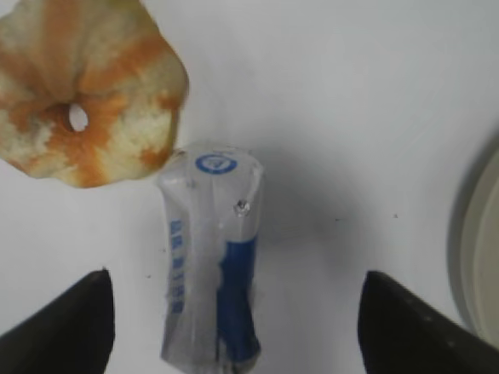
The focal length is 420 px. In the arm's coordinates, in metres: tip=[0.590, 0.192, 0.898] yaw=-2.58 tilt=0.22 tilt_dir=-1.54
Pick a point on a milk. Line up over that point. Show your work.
Milk: at (214, 273)
Spot straight below the gripper: (231, 287)
Gap right in the image ≈ -0.005 m
Gap up in the image ≈ 0.005 m
Image right, in the arm's axes = (cos(yaw), sin(yaw)) = (cos(-2.58), sin(-2.58)) = (-0.846, -0.533)
Image up, in the arm's axes = (-sin(yaw), cos(yaw)) = (0.533, -0.846)
Move = gap right · image right + gap up · image up = -0.005 · (-0.846, -0.533) + 0.005 · (0.533, -0.846) = (0.007, -0.002) m
New position = tip + move = (0.590, 0.192) + (0.007, -0.002) = (0.597, 0.190) m
Distance to move = √(0.007² + (-0.002)²) = 0.007 m
Lined up already (within 0.02 m)? 0.007 < 0.02, so yes
